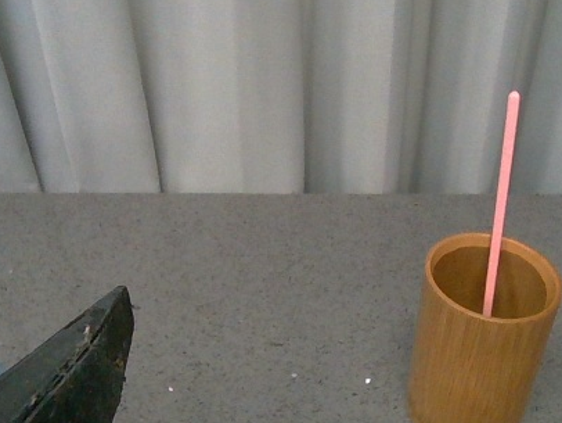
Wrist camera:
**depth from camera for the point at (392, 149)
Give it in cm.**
62.4 centimetres

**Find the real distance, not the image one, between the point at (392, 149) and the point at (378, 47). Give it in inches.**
4.8 inches

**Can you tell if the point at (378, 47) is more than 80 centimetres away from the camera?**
No

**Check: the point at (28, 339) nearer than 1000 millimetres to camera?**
Yes

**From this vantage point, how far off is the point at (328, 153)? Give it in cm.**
65.7 centimetres

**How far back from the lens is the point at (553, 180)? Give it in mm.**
657 millimetres

